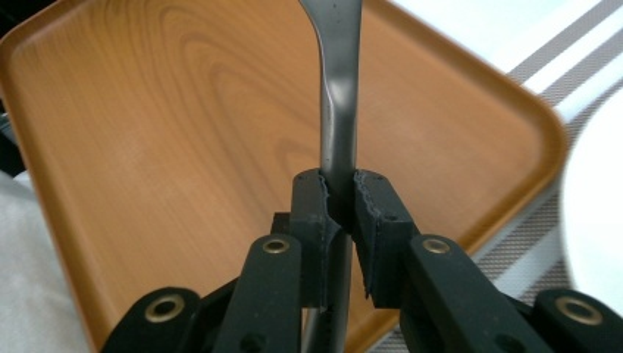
Query: I want to know how far the point at (125, 134) is from the camera. I need it in m. Answer in a sentence.
Result: From the viewpoint of this photo, the point at (125, 134) is 0.228 metres away.
Query: camera to the tray near (182, 147) distance pls
I need it in m. Answer in a sentence.
Result: The image puts the tray near (182, 147) at a depth of 0.214 metres.
Query: The point at (545, 240) or the point at (55, 243): which one is nearer the camera? Answer in a sentence.
Result: Of the point at (545, 240) and the point at (55, 243), the one in front from the camera's view is the point at (545, 240).
